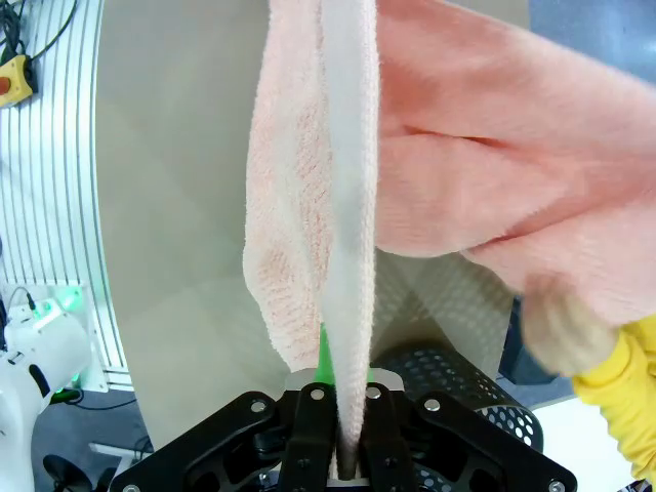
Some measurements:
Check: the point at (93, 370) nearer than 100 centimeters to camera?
Yes
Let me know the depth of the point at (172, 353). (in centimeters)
Roughly 49.5 centimeters
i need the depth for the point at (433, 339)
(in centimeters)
Roughly 52.6 centimeters
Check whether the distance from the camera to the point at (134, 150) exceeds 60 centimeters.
No
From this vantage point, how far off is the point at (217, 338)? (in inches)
Roughly 19.5 inches
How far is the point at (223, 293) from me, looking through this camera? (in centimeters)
Roughly 47.8 centimeters
